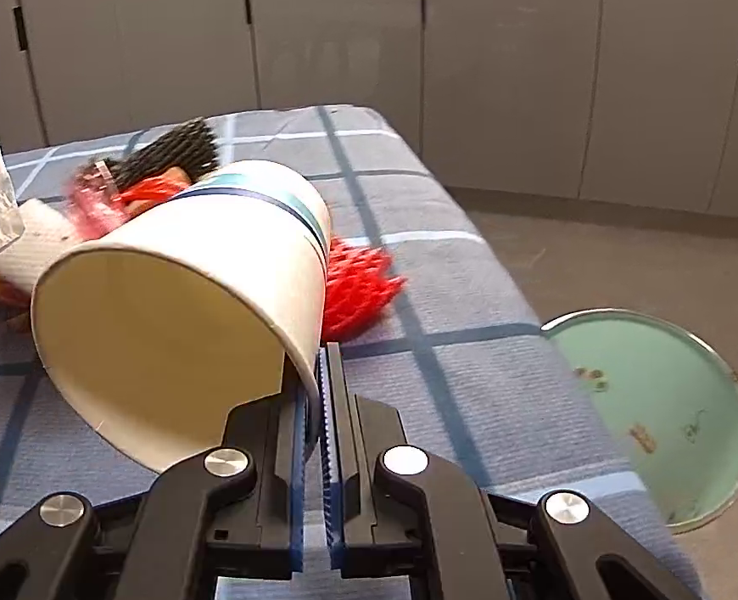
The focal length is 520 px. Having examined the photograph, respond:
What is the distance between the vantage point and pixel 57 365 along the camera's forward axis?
11.6cm

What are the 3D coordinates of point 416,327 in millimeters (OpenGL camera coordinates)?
(26, -15, -284)

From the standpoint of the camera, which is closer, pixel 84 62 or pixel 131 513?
pixel 131 513

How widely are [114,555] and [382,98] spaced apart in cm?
127.2

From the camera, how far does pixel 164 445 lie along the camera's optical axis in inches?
5.13

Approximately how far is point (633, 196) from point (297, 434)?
1384 millimetres

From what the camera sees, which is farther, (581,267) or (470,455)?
(581,267)

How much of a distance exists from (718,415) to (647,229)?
1063 mm

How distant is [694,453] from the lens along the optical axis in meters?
0.404

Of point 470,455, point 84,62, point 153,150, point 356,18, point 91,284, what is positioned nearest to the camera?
point 91,284

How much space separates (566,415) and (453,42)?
3.573 ft

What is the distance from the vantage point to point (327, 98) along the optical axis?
124.4 cm

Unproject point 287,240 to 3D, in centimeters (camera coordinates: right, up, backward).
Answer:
(-1.9, 1.4, -12.3)

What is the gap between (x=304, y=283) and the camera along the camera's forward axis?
119 millimetres

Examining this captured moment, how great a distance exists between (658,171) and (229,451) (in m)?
1.396

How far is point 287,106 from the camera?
1276mm

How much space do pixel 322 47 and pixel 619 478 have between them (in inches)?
47.24

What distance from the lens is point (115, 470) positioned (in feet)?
0.664

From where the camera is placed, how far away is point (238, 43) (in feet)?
3.893

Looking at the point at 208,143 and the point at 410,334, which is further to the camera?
the point at 208,143

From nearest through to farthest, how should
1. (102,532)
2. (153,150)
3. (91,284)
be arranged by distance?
1. (102,532)
2. (91,284)
3. (153,150)

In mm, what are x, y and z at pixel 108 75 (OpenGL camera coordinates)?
(-756, 644, -1293)

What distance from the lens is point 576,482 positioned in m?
0.200
